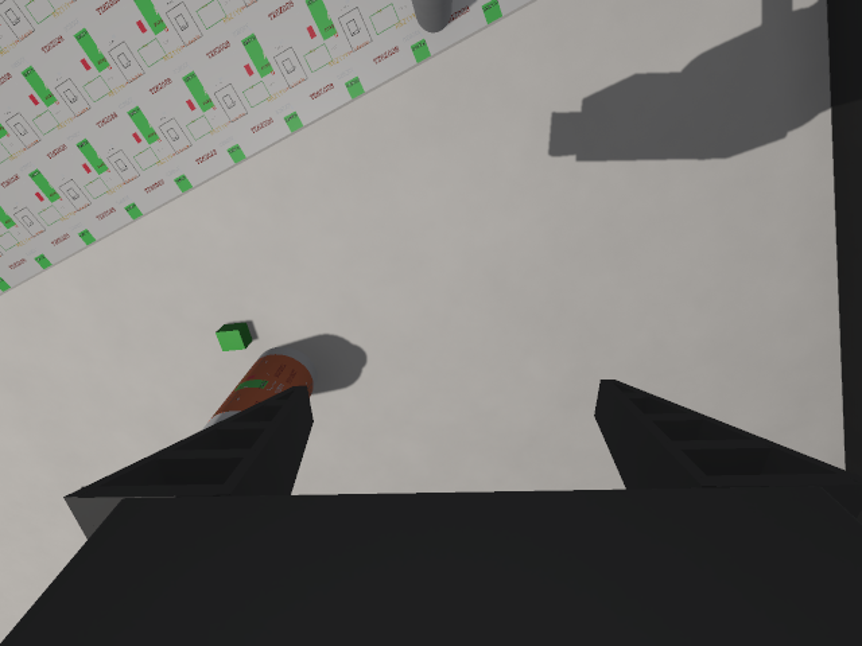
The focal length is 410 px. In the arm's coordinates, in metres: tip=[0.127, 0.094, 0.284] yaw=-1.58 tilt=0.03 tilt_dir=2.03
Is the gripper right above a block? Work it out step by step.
Block: at (235, 337)
Where the gripper would land: (447, 213)
Offset right in the image ≈ -0.201 m
Offset up in the image ≈ -0.108 m
Image right, in the arm's axes = (cos(yaw), sin(yaw)) = (cos(-1.58), sin(-1.58)) = (-0.009, -1.000)
Image up, in the arm's axes = (-sin(yaw), cos(yaw)) = (1.000, -0.009)
Move = offset right × image right + offset up × image up = -0.201 × (-0.009, -1.000) + (-0.108) × (1.000, -0.009) = (-0.106, 0.202) m
Target = tip + move = (0.127, 0.094) + (-0.106, 0.202) = (0.021, 0.296) m
Distance to move = √((-0.106)² + 0.202²) = 0.228 m
Lined up (within 0.02 m)? 0.228 ≥ 0.02, so no
